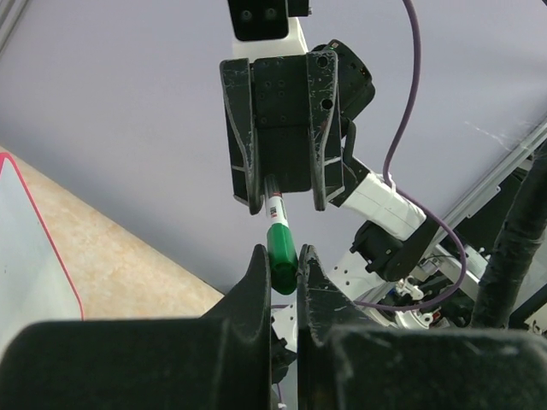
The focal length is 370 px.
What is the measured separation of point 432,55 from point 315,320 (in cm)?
84.7

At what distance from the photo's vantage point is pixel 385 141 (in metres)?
0.831

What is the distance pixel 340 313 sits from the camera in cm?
8.3

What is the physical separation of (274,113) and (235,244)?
68.7 centimetres

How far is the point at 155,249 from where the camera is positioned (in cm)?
86.5

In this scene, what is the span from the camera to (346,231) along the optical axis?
0.914 metres

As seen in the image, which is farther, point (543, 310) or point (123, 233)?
point (543, 310)

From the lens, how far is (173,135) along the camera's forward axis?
0.844m

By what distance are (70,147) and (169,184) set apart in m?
0.233

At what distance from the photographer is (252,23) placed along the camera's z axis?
0.269 m

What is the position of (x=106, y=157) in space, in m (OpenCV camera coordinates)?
(-0.383, -0.109, 0.859)

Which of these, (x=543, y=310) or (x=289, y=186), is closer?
(x=289, y=186)

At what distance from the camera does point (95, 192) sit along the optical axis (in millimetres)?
885

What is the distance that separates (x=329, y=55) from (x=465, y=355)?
9.96 inches

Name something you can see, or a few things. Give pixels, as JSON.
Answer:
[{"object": "marker", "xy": [278, 228]}]

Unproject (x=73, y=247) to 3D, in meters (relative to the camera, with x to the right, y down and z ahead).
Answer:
(-0.369, 0.078, 0.694)

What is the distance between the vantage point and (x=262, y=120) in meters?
0.276

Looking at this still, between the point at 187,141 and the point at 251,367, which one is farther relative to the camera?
the point at 187,141
